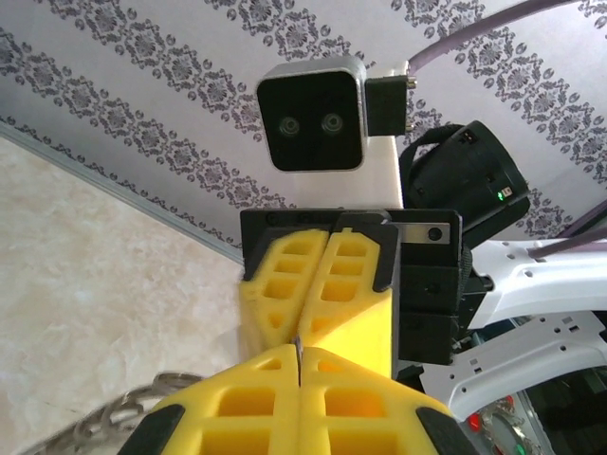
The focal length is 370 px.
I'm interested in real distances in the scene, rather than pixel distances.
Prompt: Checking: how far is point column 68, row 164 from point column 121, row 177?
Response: ~86 millimetres

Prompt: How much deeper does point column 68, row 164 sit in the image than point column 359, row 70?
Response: ~472 millimetres

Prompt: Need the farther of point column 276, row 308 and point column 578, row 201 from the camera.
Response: Point column 578, row 201

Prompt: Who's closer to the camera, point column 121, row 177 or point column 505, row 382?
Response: Point column 505, row 382

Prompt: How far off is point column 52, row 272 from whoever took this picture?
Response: ~443 millimetres

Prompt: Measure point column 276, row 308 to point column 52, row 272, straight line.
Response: ~439 millimetres

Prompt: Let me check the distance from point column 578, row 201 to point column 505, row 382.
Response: ~424 millimetres

